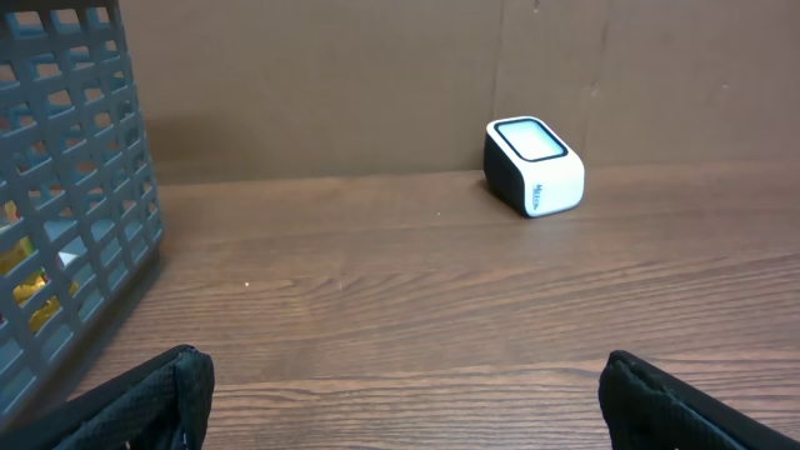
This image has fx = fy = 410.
Q: How far across, left or right, is the scanner at (535, 166) from the jaws? I need it in centimeters.
A: right by 15.7 cm
Q: How far across, left or right, is the basket at (75, 188) from the jaws? I need it in centimeters.
A: left by 22.2 cm
Q: What's the z-distance of the basket at (75, 188) from the camera? I need it in centimeters.
A: 27.5 cm
